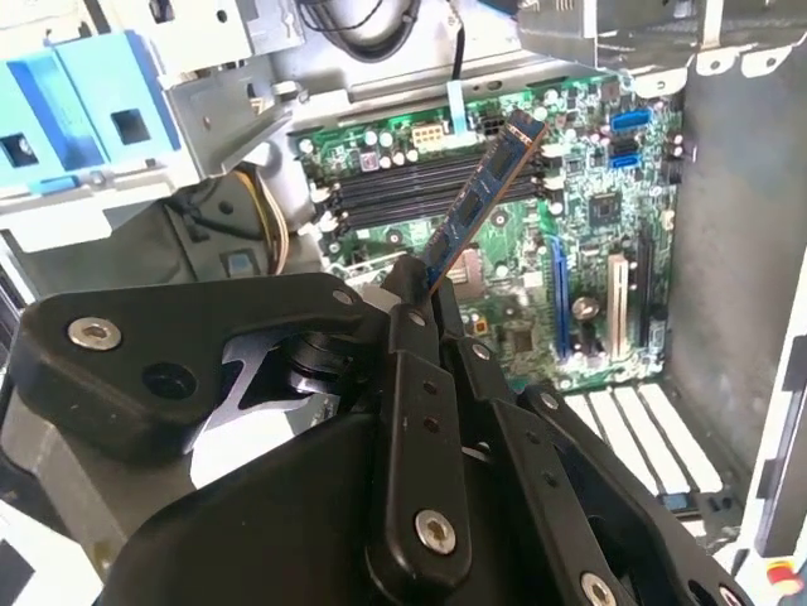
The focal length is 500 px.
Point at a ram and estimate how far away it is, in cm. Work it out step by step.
Location: (486, 190)
Opposite edges: (426, 280), (531, 120)
Size in the image = sqrt((531 - 426)^2 + (280 - 120)^2) = 191 px
Real size ≈ 5.3 cm
Distance = focal length * real size / size in the image = 500 * 5.3 / 191 = 13.9 cm
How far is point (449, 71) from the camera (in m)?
0.314
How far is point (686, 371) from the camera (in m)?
0.375
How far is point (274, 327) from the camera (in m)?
0.093
